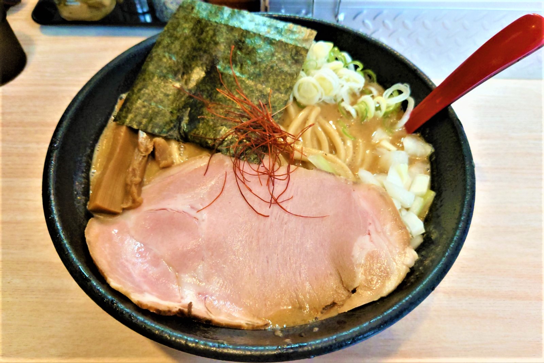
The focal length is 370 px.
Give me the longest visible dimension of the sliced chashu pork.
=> Estimated 0.155 meters.
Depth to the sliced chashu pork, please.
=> Approximately 0.178 meters.
